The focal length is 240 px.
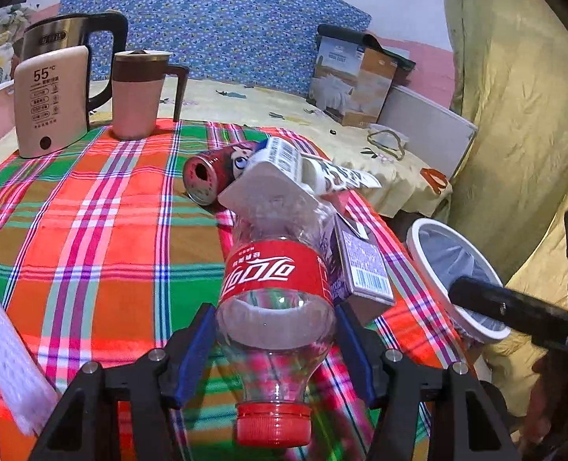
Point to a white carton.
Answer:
(273,174)

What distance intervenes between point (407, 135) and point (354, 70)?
471mm

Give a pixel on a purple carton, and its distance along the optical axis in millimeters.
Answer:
(363, 273), 131 millimeters

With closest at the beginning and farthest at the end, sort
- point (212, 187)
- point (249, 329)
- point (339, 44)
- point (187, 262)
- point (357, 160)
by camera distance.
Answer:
point (249, 329) → point (187, 262) → point (212, 187) → point (357, 160) → point (339, 44)

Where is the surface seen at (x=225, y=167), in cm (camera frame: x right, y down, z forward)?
(-5.0, -5.5, 20.0)

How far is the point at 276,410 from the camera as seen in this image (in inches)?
2.73

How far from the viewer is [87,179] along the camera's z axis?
19.3cm

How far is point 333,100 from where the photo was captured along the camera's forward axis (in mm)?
1222

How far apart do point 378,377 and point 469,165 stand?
48.76 inches

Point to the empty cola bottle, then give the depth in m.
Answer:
(275, 288), 0.100 m

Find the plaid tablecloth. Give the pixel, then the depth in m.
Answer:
[100,229], 0.155 m

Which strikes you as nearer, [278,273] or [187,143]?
[278,273]

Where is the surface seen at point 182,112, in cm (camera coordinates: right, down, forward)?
(-31.5, -37.8, 65.6)

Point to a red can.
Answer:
(206, 176)

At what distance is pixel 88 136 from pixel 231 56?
1180 millimetres

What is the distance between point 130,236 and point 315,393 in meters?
0.171

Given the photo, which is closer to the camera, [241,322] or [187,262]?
[241,322]

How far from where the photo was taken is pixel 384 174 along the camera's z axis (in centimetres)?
74.5

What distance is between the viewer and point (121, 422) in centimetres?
7.0

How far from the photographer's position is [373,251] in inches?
6.03

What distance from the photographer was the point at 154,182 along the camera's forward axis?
0.725 feet

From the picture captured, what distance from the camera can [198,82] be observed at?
3.525 ft
